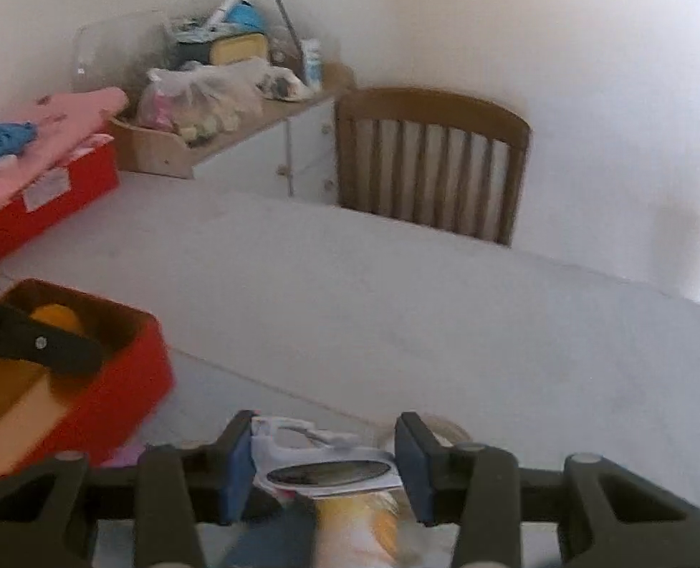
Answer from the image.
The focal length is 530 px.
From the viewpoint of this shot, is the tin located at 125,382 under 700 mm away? Yes
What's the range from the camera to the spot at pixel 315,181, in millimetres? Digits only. 1175
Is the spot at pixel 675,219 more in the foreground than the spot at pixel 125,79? No
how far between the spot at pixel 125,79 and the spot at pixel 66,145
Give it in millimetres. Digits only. 372
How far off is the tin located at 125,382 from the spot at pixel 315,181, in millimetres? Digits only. 879
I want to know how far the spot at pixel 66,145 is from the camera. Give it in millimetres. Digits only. 593
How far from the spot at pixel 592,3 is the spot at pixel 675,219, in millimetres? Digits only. 510
